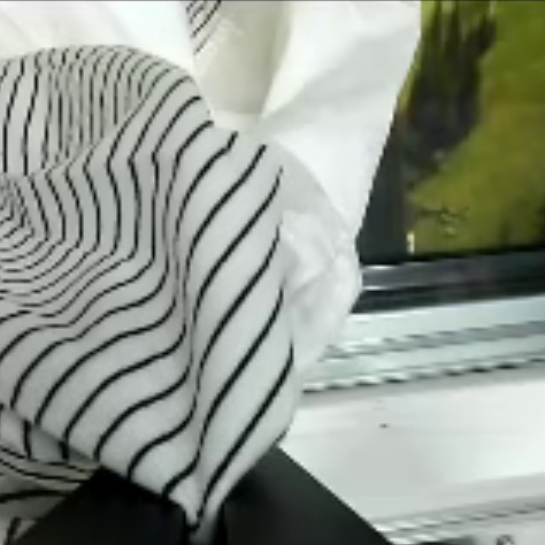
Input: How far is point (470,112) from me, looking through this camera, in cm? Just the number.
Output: 41.2
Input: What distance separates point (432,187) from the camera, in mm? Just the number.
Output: 418
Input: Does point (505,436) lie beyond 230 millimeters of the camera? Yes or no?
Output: yes
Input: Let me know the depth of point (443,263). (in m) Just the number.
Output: 0.428
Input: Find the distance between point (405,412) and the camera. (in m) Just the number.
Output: 0.433
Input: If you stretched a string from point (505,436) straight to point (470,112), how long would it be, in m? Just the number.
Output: 0.177
